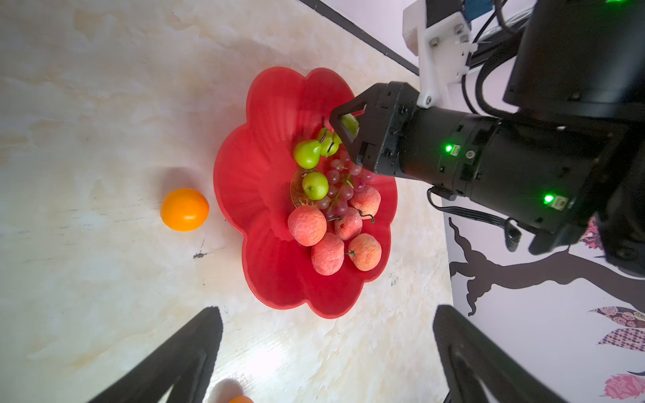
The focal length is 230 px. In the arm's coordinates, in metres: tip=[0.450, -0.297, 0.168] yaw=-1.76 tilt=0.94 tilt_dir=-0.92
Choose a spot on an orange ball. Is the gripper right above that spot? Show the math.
Orange ball: pixel (184, 205)
Spot straight below the gripper: (210, 276)
Error right in the image ≈ -0.032 m
Error up in the image ≈ 0.056 m
Image right, in the arm's axes = (cos(yaw), sin(yaw)) = (cos(-1.76), sin(-1.76)) = (-0.188, -0.982)
Image up, in the arm's axes = (-sin(yaw), cos(yaw)) = (0.982, -0.188)
Move = error right × image right + error up × image up = -0.032 × (-0.188, -0.982) + 0.056 × (0.982, -0.188) = (0.061, 0.021) m
New position = tip + move = (0.450, -0.297) + (0.061, 0.021) = (0.511, -0.276) m
Length of the move = √(0.061² + 0.021²) = 0.065 m
Lined up (within 0.02 m)? 0.065 ≥ 0.02, so no
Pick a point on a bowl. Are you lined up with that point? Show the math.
Bowl: pixel (290, 101)
Spot straight below the gripper: (210, 276)
Error right in the image ≈ 0.054 m
Error up in the image ≈ 0.166 m
Image right, in the arm's axes = (cos(yaw), sin(yaw)) = (cos(-1.76), sin(-1.76)) = (-0.188, -0.982)
Image up, in the arm's axes = (-sin(yaw), cos(yaw)) = (0.982, -0.188)
Move = error right × image right + error up × image up = 0.054 × (-0.188, -0.982) + 0.166 × (0.982, -0.188) = (0.153, -0.084) m
New position = tip + move = (0.450, -0.297) + (0.153, -0.084) = (0.603, -0.381) m
Length of the move = √(0.153² + (-0.084)²) = 0.175 m
Lined up (within 0.02 m)? 0.175 ≥ 0.02, so no
